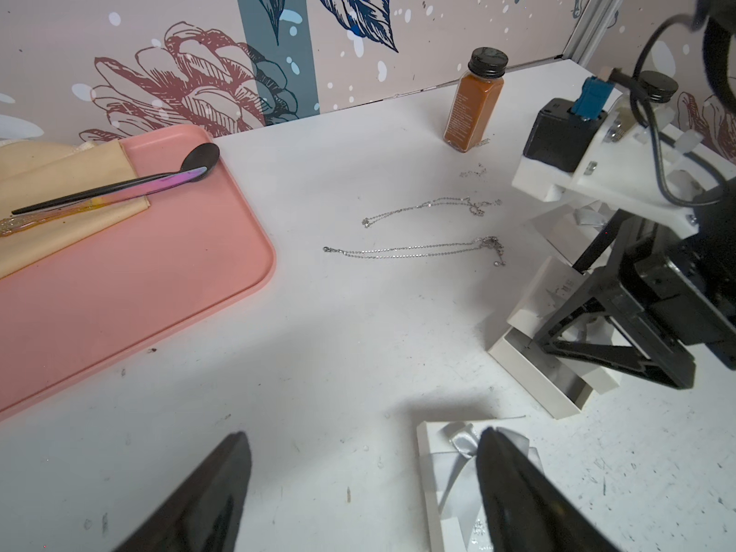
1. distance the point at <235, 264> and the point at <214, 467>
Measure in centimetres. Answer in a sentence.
The vector from the point at <235, 264> to the point at <214, 467> has a length of 25.1 cm.
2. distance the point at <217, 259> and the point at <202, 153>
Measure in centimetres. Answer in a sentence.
The vector from the point at <217, 259> to the point at <202, 153> has a length of 14.0 cm.
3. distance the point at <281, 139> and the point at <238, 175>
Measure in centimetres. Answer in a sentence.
The vector from the point at <281, 139> to the point at <238, 175> has a length of 8.3 cm.
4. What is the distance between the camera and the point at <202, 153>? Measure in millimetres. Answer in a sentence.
Looking through the camera, the point at <202, 153> is about 360 mm away.
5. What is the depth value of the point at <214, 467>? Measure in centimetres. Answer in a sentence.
Along the camera's viewing axis, the point at <214, 467> is 7.8 cm out.
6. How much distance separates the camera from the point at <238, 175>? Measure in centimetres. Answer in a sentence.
The range from the camera to the point at <238, 175> is 37.3 cm.
